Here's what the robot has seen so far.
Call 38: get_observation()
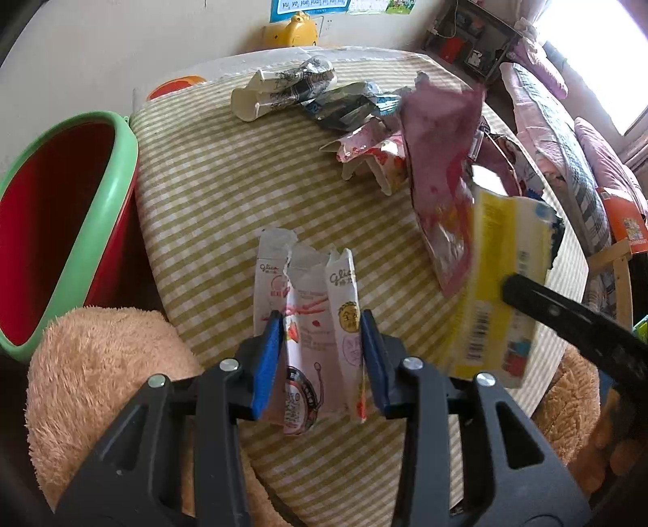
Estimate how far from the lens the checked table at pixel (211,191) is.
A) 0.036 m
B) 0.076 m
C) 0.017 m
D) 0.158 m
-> D) 0.158 m
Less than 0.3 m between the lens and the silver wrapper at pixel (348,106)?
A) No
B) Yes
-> B) Yes
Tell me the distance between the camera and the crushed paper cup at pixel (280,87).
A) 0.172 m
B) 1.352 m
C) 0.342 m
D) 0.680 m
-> A) 0.172 m
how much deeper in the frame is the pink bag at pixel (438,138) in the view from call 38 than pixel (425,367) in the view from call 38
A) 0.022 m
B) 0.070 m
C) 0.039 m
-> B) 0.070 m
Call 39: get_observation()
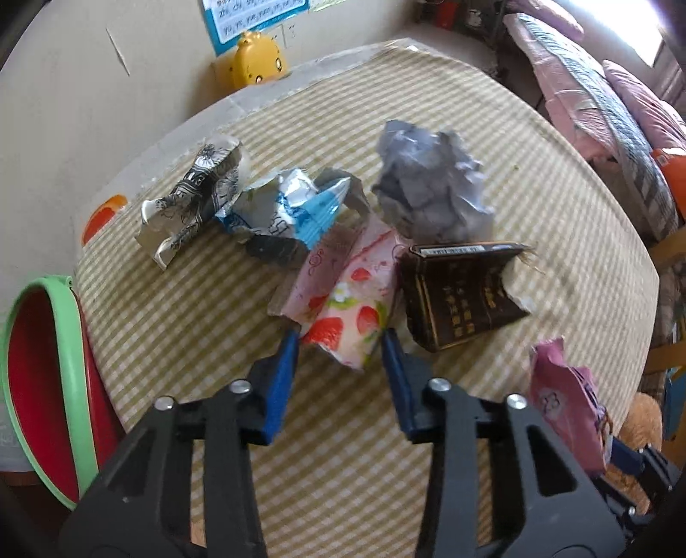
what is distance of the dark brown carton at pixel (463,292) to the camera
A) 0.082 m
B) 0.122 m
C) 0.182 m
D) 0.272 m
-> B) 0.122 m
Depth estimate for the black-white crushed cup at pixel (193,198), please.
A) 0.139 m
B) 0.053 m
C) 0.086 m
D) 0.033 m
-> A) 0.139 m
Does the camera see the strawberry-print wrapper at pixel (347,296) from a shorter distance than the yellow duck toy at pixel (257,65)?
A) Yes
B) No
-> A) Yes
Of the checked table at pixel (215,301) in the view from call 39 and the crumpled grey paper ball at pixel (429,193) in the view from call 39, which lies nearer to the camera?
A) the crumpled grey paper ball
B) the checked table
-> A) the crumpled grey paper ball
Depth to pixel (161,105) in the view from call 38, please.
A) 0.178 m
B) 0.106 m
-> A) 0.178 m
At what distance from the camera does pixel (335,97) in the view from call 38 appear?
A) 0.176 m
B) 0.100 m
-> A) 0.176 m
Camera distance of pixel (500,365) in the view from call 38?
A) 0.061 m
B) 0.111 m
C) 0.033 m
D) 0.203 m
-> B) 0.111 m
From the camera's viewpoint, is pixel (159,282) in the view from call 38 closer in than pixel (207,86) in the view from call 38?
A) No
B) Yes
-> B) Yes
